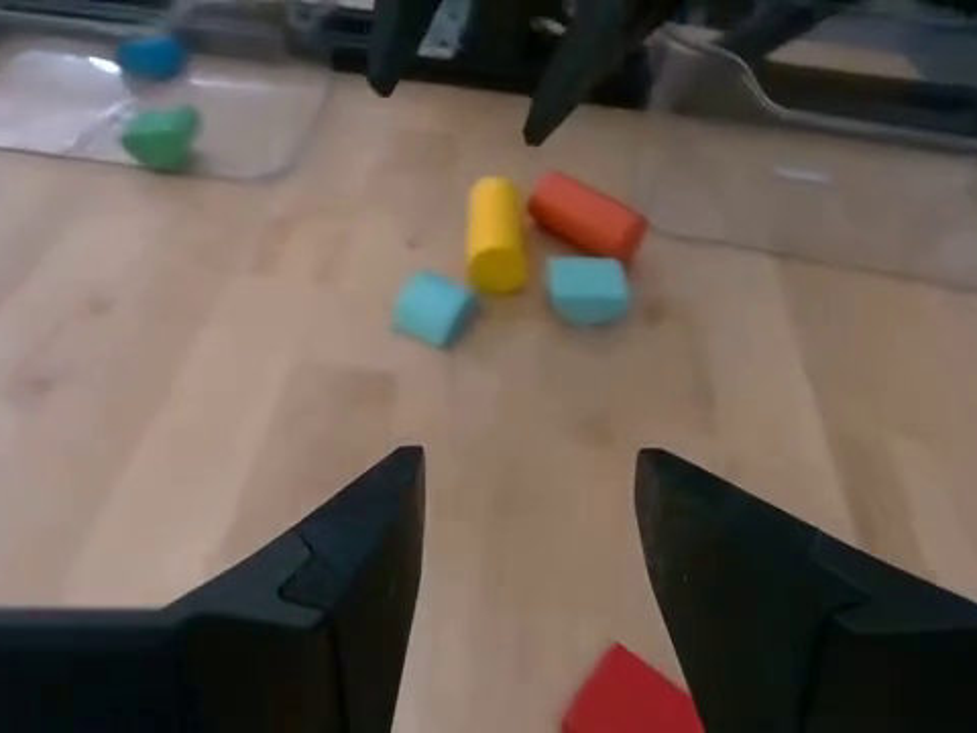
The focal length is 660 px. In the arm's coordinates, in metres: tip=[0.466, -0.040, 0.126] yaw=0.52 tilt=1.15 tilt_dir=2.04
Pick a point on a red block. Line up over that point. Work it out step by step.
Red block: pixel (629, 701)
Going straight down, the gripper lands: below the image
Gap right in the image ≈ 0.045 m
Gap up in the image ≈ 0.004 m
Image right, in the arm's axes = (cos(yaw), sin(yaw)) = (cos(0.52), sin(0.52)) = (0.868, 0.497)
Image up, in the arm's axes = (-sin(yaw), cos(yaw)) = (-0.497, 0.868)
Move = gap right · image right + gap up · image up = 0.045 · (0.868, 0.497) + 0.004 · (-0.497, 0.868) = (0.037, 0.026) m
Target = tip + move = (0.466, -0.040) + (0.037, 0.026) = (0.503, -0.014) m
Length of the move = √(0.037² + 0.026²) = 0.045 m
Lined up before moving (within 0.02 m)? 0.045 ≥ 0.02, so no
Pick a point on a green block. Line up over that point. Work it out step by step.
Green block: pixel (159, 135)
Going straight down, the gripper lands: below the image
Gap right in the image ≈ -0.177 m
Gap up in the image ≈ 0.291 m
Image right, in the arm's axes = (cos(yaw), sin(yaw)) = (cos(0.52), sin(0.52)) = (0.868, 0.497)
Image up, in the arm's axes = (-sin(yaw), cos(yaw)) = (-0.497, 0.868)
Move = gap right · image right + gap up · image up = -0.177 · (0.868, 0.497) + 0.291 · (-0.497, 0.868) = (-0.298, 0.165) m
Target = tip + move = (0.466, -0.040) + (-0.298, 0.165) = (0.168, 0.125) m
Length of the move = √((-0.298)² + 0.165²) = 0.341 m
Lined up before moving (within 0.02 m)? 0.341 ≥ 0.02, so no
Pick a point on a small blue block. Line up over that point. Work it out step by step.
Small blue block: pixel (434, 302)
Going straight down, the gripper lands: below the image
Gap right in the image ≈ -0.017 m
Gap up in the image ≈ 0.173 m
Image right, in the arm's axes = (cos(yaw), sin(yaw)) = (cos(0.52), sin(0.52)) = (0.868, 0.497)
Image up, in the arm's axes = (-sin(yaw), cos(yaw)) = (-0.497, 0.868)
Move = gap right · image right + gap up · image up = -0.017 · (0.868, 0.497) + 0.173 · (-0.497, 0.868) = (-0.101, 0.142) m
Target = tip + move = (0.466, -0.040) + (-0.101, 0.142) = (0.365, 0.102) m
Length of the move = √((-0.101)² + 0.142²) = 0.174 m
Lined up before moving (within 0.02 m)? 0.174 ≥ 0.02, so no
